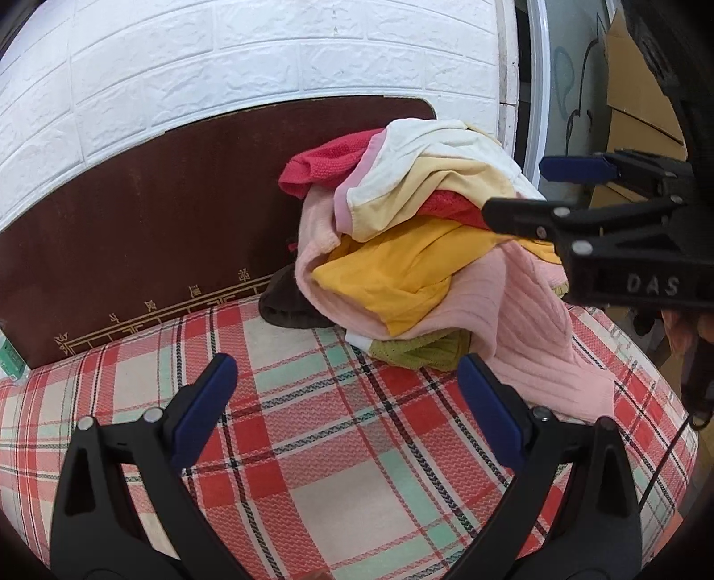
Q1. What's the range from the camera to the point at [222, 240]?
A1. 0.317 m.

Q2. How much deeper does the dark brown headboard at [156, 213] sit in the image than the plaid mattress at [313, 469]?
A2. 0.063 m.

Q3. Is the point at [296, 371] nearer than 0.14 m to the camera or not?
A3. No.

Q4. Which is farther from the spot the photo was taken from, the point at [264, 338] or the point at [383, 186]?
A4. The point at [264, 338].

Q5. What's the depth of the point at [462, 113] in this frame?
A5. 0.376 m.

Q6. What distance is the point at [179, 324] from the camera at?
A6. 0.328 m.

